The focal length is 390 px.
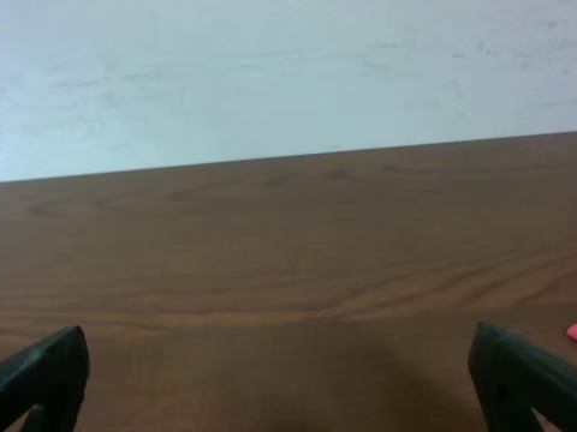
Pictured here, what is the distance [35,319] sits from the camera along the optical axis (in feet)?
1.111

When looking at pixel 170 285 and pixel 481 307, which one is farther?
pixel 170 285

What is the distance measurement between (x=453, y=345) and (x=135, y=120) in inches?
19.96

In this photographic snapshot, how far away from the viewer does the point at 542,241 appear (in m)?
0.390

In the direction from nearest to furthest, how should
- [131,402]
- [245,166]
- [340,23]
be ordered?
1. [131,402]
2. [340,23]
3. [245,166]

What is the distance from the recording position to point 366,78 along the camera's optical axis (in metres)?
0.554

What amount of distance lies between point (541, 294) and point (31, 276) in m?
0.479

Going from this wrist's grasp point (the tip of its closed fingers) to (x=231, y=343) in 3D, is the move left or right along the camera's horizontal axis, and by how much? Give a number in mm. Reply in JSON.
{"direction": "left", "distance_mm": 42}

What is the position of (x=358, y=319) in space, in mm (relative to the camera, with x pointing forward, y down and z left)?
(319, 84, -57)

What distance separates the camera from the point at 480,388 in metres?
0.093

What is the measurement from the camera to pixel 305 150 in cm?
60.8

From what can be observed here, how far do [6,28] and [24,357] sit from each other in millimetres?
600

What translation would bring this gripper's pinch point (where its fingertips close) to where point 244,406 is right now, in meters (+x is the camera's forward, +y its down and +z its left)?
(0.165, 0.093, 0.026)

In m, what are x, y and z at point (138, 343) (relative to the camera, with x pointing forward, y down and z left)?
(0.310, 0.103, 0.121)

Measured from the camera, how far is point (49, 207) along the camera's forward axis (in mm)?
523

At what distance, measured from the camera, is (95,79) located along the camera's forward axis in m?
0.537

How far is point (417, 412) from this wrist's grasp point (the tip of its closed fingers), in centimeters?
19.9

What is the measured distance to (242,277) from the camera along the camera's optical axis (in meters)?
0.371

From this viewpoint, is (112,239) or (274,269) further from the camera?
(112,239)

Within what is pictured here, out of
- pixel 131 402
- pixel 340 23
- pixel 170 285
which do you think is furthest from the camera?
pixel 340 23

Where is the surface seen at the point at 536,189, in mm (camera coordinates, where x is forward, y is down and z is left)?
(477, -33, -299)

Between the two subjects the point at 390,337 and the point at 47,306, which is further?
the point at 47,306

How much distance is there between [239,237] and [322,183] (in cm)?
15.5

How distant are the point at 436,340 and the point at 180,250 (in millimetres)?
263

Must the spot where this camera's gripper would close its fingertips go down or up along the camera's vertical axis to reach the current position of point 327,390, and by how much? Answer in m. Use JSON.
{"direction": "down", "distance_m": 0.085}

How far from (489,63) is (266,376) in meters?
0.520

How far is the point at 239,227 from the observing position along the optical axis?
0.446m
